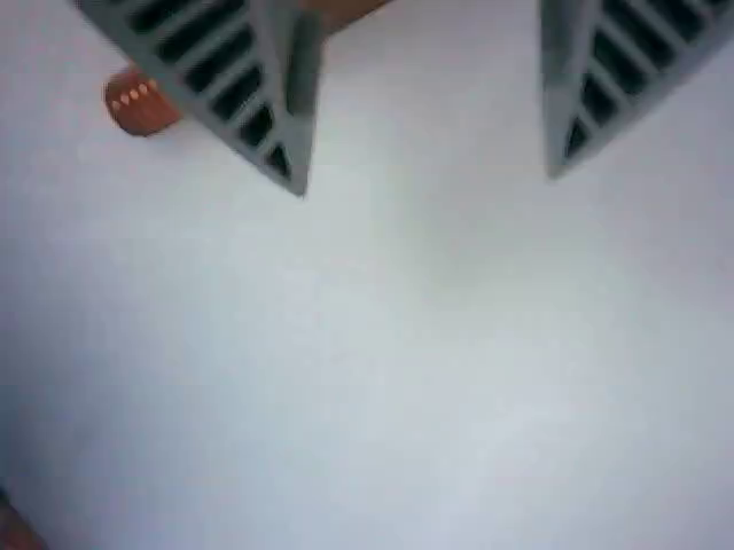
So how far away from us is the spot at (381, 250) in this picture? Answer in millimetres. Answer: About 167 mm.
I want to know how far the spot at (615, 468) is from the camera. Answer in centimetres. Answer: About 16.1 cm.
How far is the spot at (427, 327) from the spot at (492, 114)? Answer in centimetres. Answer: About 7.7 cm.
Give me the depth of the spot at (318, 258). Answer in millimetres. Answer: About 166 mm.
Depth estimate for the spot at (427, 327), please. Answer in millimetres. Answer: About 164 mm.
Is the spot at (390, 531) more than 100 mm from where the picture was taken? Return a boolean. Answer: True
